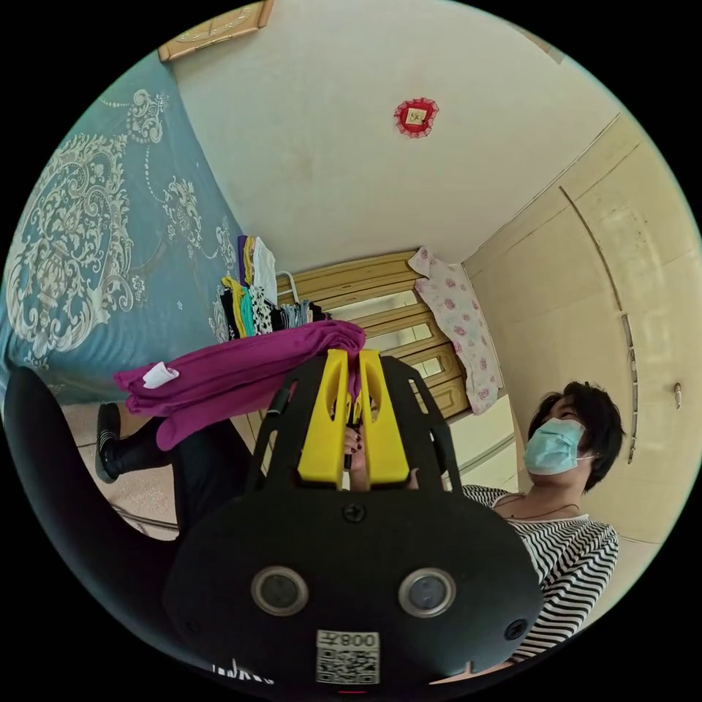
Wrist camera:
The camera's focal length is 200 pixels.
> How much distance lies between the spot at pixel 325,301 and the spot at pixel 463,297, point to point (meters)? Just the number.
1.56
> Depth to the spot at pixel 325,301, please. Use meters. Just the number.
2.05
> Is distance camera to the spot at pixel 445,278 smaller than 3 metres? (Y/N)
Y
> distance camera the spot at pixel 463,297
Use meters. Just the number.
2.12
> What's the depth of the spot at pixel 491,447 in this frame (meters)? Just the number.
1.99
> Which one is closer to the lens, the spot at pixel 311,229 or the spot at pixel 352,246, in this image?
spot at pixel 311,229
